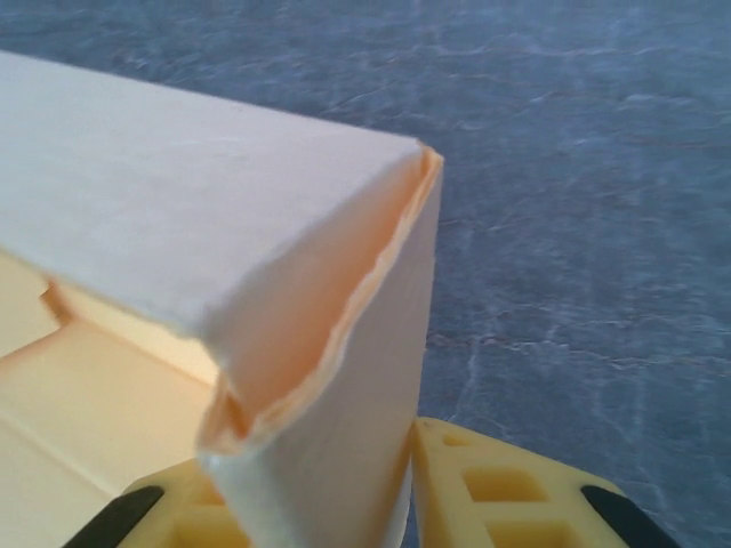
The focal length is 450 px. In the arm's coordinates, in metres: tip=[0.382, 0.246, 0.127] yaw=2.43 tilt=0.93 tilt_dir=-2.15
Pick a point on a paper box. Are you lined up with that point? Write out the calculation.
Paper box: pixel (191, 236)
Spot straight below the gripper: (371, 438)
Error right in the picture ≈ -0.014 m
Error up in the picture ≈ 0.018 m
Picture right, in the arm's axes = (cos(yaw), sin(yaw)) = (cos(2.43), sin(2.43)) = (-0.757, 0.653)
Picture up, in the arm's axes = (-sin(yaw), cos(yaw)) = (-0.653, -0.757)
Move = error right · picture right + error up · picture up = -0.014 · (-0.757, 0.653) + 0.018 · (-0.653, -0.757) = (-0.001, -0.023) m
New position = tip + move = (0.382, 0.246) + (-0.001, -0.023) = (0.381, 0.223) m
Length of the move = √((-0.001)² + (-0.023)²) = 0.023 m
Lined up (within 0.02 m)? 0.023 ≥ 0.02, so no
